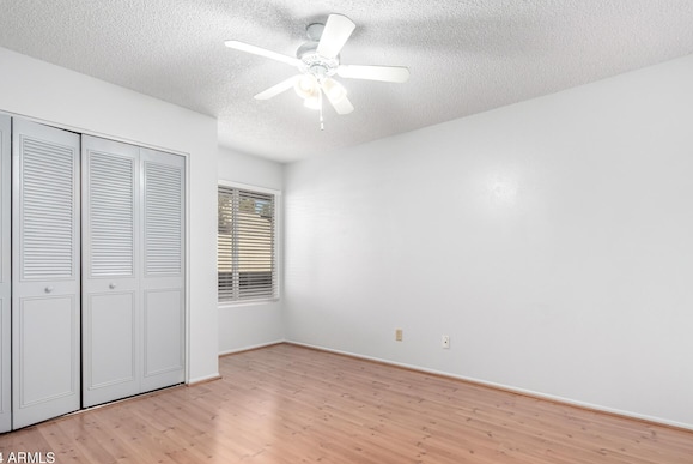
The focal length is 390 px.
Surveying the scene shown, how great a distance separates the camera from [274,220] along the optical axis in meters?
5.70

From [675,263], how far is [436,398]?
6.78ft

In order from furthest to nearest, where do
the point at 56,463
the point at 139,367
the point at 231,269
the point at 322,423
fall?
the point at 231,269
the point at 139,367
the point at 322,423
the point at 56,463

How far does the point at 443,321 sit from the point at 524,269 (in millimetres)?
998

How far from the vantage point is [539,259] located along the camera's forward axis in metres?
3.39

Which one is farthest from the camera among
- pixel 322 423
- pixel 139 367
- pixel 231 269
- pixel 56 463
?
pixel 231 269

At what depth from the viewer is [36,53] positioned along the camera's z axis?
9.08ft

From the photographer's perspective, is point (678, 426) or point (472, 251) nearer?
point (678, 426)

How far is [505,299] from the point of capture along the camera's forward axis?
359 cm

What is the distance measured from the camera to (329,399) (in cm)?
337

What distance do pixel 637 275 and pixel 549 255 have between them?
0.62m

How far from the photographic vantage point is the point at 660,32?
95.4 inches

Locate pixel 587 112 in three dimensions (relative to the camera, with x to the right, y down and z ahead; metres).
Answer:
(1.96, -0.97, 3.15)

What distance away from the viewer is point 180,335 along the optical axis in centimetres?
373

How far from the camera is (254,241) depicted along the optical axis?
5448 mm

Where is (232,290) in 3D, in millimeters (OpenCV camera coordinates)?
(-1472, 758, 5147)

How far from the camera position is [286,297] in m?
5.65

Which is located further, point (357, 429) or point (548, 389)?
point (548, 389)

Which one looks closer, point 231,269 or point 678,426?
point 678,426

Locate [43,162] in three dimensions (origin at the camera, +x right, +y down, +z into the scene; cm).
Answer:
(-222, -51, 291)

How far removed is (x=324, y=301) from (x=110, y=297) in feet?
8.31

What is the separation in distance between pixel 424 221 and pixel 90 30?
10.5 ft

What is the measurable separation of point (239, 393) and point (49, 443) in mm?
1351
